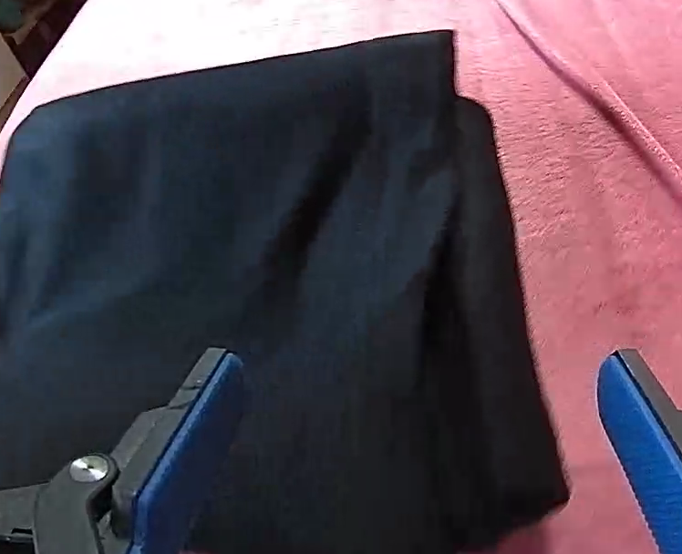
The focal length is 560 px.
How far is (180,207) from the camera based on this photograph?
0.222m

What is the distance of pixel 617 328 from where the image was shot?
21.3 centimetres

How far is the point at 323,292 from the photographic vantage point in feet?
0.611

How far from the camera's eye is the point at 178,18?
0.468 meters

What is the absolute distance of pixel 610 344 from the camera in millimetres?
210

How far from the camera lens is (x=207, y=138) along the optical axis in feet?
0.740

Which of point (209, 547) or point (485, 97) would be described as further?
point (485, 97)

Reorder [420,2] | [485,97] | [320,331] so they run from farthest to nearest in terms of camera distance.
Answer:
[420,2]
[485,97]
[320,331]

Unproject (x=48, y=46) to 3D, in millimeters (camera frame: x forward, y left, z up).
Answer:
(1574, 1013, 721)

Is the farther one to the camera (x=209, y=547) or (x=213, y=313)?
(x=213, y=313)

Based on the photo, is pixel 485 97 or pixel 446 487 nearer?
pixel 446 487

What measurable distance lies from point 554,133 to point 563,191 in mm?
41

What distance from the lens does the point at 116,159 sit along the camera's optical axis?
24.2 cm

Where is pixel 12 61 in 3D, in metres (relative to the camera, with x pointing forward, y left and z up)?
(1.359, 1.005, 0.587)

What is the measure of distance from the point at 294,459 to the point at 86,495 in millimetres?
94

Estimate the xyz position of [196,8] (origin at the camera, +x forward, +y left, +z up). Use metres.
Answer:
(0.468, 0.143, 0.245)

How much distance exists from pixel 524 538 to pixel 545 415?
60mm

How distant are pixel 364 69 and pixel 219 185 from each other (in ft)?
0.246

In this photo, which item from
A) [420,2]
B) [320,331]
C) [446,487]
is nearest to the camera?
[446,487]

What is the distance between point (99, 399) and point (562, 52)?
12.39 inches

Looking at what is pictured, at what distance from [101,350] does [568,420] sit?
18.5 cm

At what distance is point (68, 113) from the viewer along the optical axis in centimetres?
26.8

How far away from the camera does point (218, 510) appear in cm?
16.4
